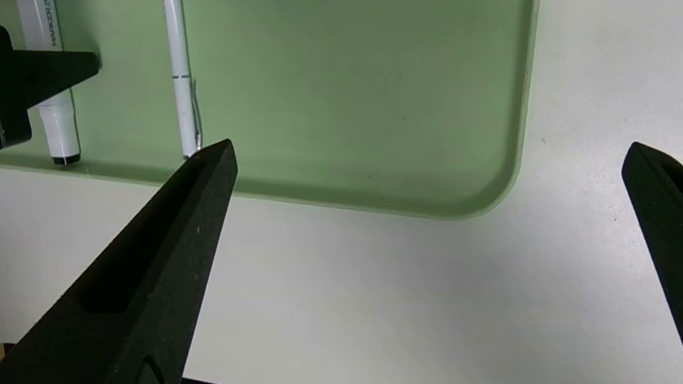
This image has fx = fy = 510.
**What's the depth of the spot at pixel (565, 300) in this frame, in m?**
approximately 0.269 metres

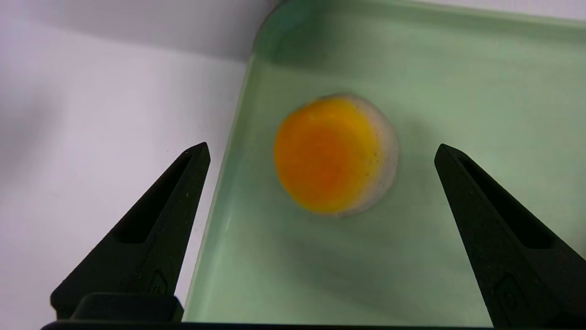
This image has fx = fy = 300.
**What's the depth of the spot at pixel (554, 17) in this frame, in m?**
approximately 0.152 metres

